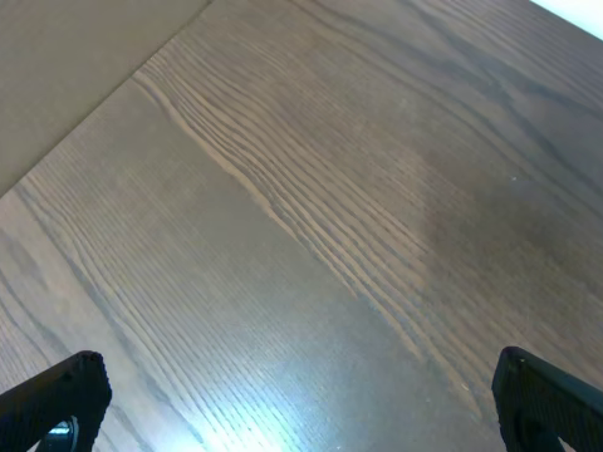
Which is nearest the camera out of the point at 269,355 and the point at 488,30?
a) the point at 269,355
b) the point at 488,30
a)
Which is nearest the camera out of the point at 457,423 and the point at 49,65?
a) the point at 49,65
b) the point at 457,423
b)
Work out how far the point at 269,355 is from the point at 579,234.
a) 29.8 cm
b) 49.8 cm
a)
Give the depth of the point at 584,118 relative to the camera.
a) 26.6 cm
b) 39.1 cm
b)
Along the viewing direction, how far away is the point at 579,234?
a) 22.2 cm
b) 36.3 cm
b)
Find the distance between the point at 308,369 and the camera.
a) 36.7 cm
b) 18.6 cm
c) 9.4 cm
a)
